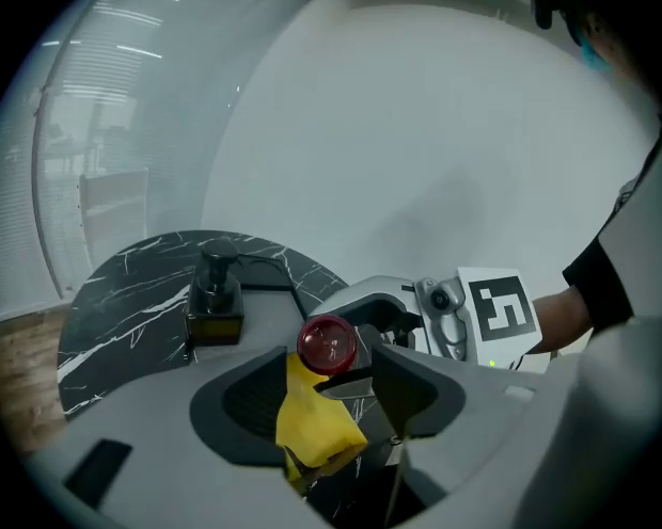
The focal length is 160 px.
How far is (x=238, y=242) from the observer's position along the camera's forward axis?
1.794 feet

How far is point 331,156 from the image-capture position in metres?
0.665

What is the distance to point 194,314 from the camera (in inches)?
5.58

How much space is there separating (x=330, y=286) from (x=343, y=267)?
0.161 meters

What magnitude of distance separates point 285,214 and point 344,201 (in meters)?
0.333

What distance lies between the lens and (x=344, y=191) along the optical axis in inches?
26.11

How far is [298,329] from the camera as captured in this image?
281 mm

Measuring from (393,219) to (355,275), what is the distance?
286 mm

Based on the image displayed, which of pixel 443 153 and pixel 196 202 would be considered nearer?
pixel 443 153

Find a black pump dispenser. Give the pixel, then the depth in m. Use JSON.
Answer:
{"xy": [215, 285], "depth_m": 0.155}

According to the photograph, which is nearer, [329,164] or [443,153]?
[443,153]

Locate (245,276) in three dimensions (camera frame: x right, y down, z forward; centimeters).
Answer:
(-17.6, 2.5, 30.8)

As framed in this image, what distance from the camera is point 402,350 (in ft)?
0.261

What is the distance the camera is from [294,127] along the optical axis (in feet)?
2.341

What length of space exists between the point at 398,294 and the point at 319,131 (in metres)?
0.878

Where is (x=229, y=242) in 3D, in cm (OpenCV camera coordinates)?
(-11.3, -2.4, 16.2)

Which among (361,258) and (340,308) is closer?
(340,308)

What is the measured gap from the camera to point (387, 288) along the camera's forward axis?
0.488ft
